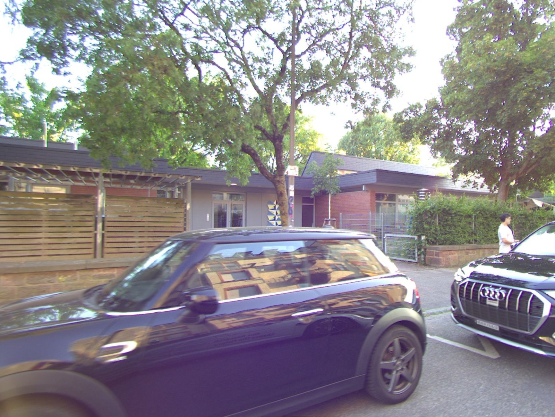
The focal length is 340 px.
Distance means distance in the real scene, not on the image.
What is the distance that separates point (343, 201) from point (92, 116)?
1547cm

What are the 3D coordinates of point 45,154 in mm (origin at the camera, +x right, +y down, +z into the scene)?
(-8954, -2012, 13925)

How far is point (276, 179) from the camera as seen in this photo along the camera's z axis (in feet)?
30.7

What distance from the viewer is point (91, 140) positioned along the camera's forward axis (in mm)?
7226

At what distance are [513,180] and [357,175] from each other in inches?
292

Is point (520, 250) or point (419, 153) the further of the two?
point (419, 153)

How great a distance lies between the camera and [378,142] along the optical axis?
6183 cm

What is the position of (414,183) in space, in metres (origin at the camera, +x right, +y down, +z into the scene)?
(7.99, -1.39, 19.38)

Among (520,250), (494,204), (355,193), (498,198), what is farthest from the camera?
(355,193)

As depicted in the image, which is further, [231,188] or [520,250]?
[231,188]

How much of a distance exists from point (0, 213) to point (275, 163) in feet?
19.9

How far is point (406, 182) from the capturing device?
1865 cm

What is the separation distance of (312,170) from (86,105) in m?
11.7

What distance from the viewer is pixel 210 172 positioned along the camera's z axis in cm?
1866

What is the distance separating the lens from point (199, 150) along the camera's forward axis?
10436 mm

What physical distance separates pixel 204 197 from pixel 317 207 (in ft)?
24.8

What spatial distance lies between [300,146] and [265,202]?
1806 centimetres

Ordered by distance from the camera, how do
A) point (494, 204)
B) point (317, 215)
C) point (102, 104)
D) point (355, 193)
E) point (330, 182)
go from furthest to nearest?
1. point (317, 215)
2. point (355, 193)
3. point (330, 182)
4. point (494, 204)
5. point (102, 104)

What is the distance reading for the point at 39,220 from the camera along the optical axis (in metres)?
7.68

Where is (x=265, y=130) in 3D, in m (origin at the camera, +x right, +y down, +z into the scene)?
(-0.33, -2.06, 9.47)

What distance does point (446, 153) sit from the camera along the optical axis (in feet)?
48.4

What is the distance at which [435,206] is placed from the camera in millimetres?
10695

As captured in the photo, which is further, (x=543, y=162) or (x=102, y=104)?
(x=543, y=162)
